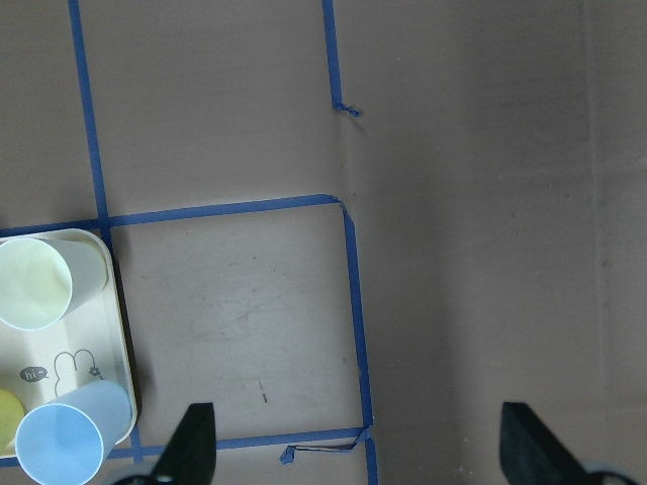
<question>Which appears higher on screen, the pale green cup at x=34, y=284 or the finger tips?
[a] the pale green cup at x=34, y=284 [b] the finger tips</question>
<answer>[a] the pale green cup at x=34, y=284</answer>
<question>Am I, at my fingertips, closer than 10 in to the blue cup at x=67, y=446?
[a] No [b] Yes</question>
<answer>[a] No</answer>
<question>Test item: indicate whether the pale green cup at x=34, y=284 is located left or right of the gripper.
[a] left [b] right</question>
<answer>[a] left</answer>
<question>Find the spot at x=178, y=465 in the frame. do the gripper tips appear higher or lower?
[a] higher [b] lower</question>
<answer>[a] higher</answer>
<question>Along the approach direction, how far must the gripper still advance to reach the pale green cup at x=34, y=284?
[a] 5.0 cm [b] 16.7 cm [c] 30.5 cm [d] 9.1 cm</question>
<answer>[c] 30.5 cm</answer>
